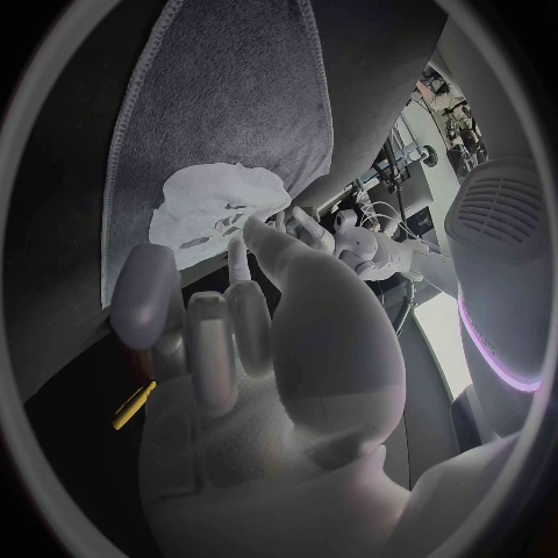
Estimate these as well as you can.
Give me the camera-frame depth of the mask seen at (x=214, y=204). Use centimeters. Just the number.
16.2

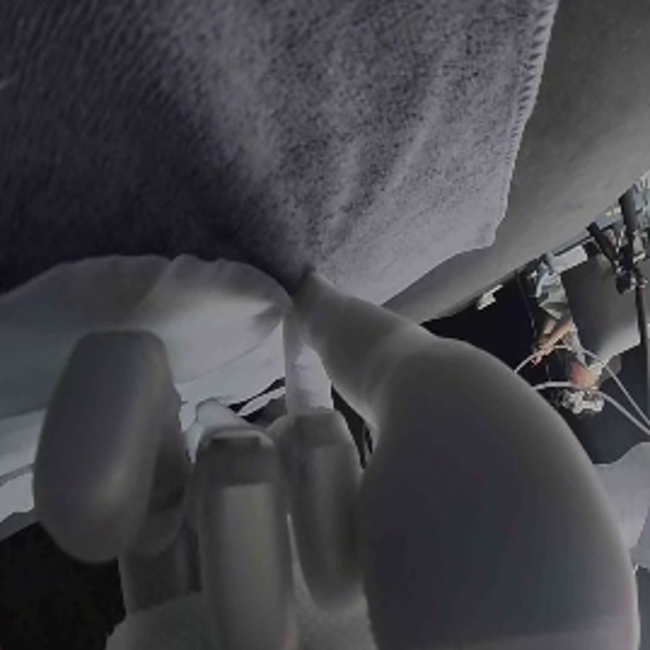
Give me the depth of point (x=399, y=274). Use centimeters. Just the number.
18.5

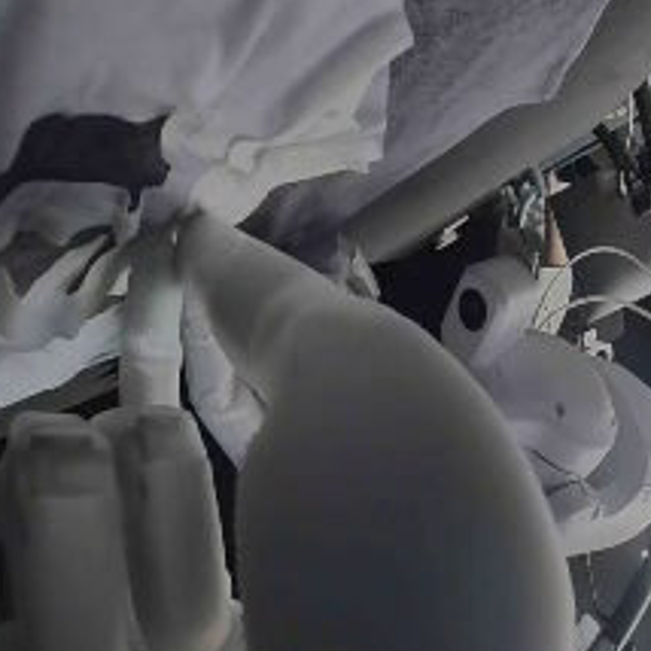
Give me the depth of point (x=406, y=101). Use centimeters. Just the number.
13.4

